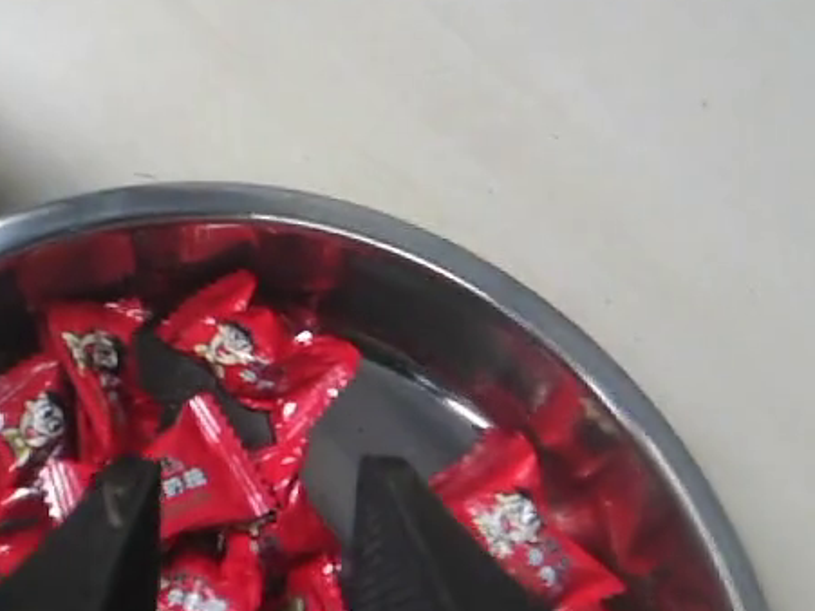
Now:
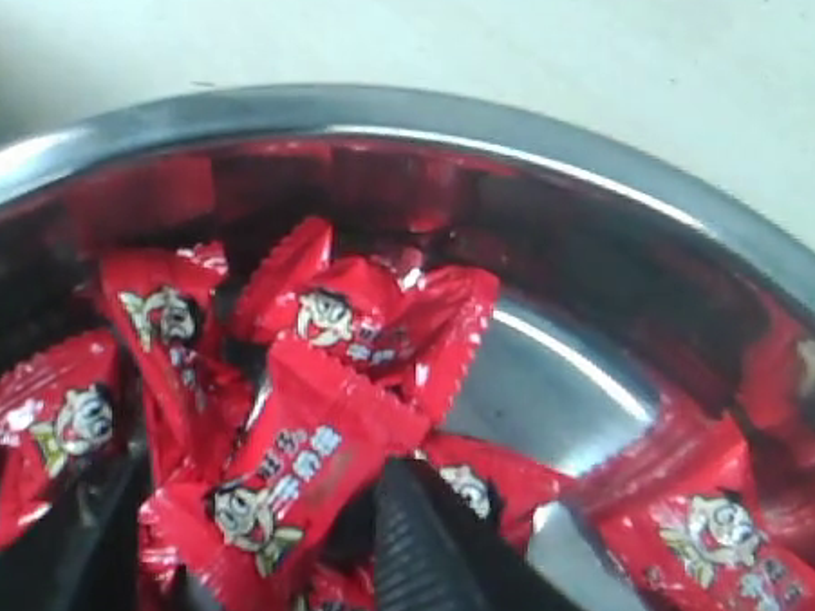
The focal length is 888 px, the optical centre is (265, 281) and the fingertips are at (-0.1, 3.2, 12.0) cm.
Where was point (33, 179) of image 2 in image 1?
[16, 243]
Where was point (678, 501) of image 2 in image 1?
[486, 497]
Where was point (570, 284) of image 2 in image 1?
[414, 337]
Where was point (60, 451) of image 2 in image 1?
[25, 445]
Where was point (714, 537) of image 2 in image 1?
[509, 522]
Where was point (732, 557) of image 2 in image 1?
[521, 537]
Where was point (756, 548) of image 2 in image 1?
[538, 530]
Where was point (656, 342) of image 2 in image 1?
[474, 383]
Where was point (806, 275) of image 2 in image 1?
[575, 341]
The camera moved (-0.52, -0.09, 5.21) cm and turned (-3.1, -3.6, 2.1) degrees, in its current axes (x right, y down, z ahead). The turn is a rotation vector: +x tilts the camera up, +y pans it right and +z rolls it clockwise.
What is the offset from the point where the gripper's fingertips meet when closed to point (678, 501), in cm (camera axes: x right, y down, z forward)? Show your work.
Same point in image 1: (486, 497)
Lens distortion: small
Without the rotation = (486, 497) rotated by (3.1, 3.6, -2.1) degrees = (550, 441)
Parallax in x = 550 − 678 = -128 px
Pixels from centre = 550 − 265 = 285 px
Depth = (focal length × move right − pixels from centre × move ahead) ÷ parallax = (888 × (-0.52) − 285 × 5.21) ÷ (-128) = (-461.76 − 1484.85) ÷ (-128) = -1946.61 ÷ (-128) = 15.2 cm
Right of the camera = (x − centre x) × depth ÷ focal length = (678 − 265) × 15.2 ÷ 888 = 7.1 cm
Down from the camera = (y − centre y) × depth ÷ focal length = (501 − 281) × 15.2 ÷ 888 = 3.8 cm
Offset = (right, down, depth) − fingertips = (7.1, 3.8, 15.2) − (-0.1, 3.2, 12.0) = (7.2, 0.6, 3.2) cm
Between the fingers? no
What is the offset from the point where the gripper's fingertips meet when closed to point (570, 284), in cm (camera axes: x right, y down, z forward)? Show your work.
Same point in image 1: (414, 337)
Lens distortion: small
Without the rotation = (414, 337) rotated by (3.1, 3.6, -2.1) degrees = (473, 283)
Parallax in x = 473 − 570 = -97 px
Pixels from centre = 473 − 265 = 208 px
Depth = (focal length × move right − pixels from centre × move ahead) ÷ parallax = (888 × (-0.52) − 208 × 5.21) ÷ (-97) = (-461.76 − 1083.68) ÷ (-97) = -1545.44 ÷ (-97) = 15.9 cm
Right of the camera = (x − centre x) × depth ÷ focal length = (570 − 265) × 15.9 ÷ 888 = 5.5 cm
Down from the camera = (y − centre y) × depth ÷ focal length = (284 − 281) × 15.9 ÷ 888 = 0.1 cm
Offset = (right, down, depth) − fingertips = (5.5, 0.1, 15.9) − (-0.1, 3.2, 12.0) = (5.6, -3.1, 3.9) cm
Between the fingers? no
